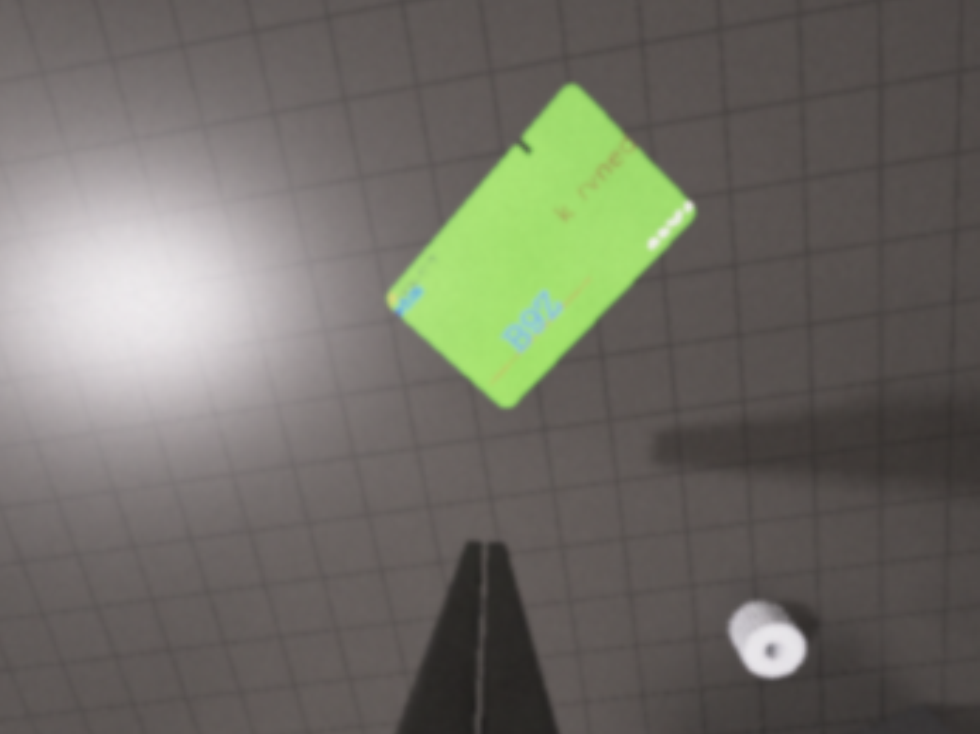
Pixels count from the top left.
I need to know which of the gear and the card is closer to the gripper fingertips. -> the card
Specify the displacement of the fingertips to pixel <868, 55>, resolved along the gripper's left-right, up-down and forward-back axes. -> 109 millimetres to the right, 120 millimetres up and 70 millimetres forward
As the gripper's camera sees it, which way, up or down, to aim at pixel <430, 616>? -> down
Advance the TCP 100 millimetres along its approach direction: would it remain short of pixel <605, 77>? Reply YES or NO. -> NO
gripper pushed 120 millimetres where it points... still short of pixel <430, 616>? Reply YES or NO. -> NO
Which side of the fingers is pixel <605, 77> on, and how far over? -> 35 millimetres to the right
